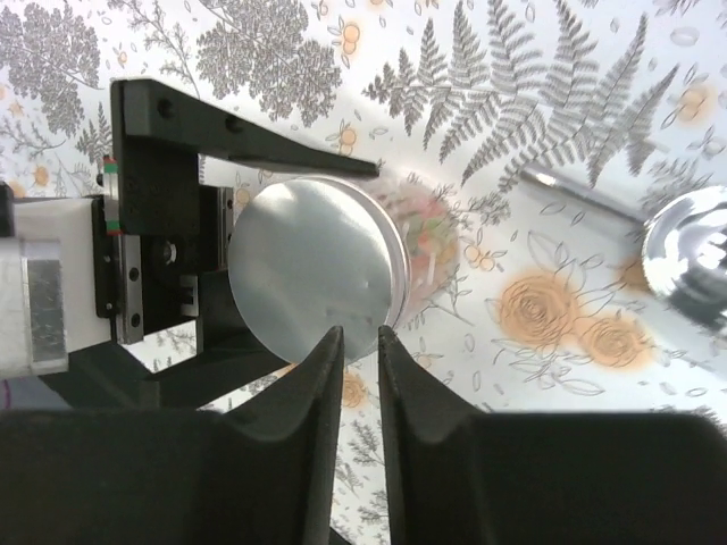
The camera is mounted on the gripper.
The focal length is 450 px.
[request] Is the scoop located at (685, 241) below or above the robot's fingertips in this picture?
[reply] Above.
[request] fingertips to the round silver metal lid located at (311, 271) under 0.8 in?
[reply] No.
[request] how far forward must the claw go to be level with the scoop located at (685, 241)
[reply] 6.2 cm.
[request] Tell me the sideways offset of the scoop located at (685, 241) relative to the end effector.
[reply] 14.8 cm to the right.
